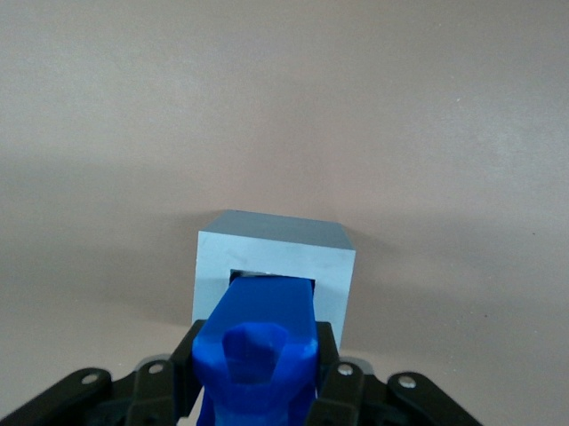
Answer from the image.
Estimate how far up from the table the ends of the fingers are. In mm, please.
~124 millimetres.

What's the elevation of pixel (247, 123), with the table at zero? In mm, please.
~0 millimetres.

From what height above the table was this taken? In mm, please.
~267 millimetres.

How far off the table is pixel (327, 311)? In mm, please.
~78 millimetres.

